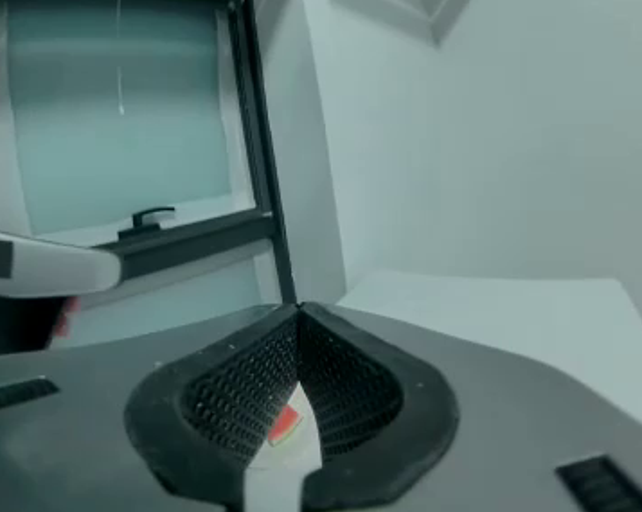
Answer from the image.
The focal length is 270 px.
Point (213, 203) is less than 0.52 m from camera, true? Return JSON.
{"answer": false}
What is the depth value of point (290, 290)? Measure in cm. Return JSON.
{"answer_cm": 101.5}
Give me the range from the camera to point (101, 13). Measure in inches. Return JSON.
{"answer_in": 16.6}
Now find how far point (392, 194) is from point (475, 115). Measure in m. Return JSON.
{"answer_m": 0.670}
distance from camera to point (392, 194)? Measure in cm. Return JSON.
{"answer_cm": 93.6}
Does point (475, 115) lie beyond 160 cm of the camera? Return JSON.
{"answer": false}
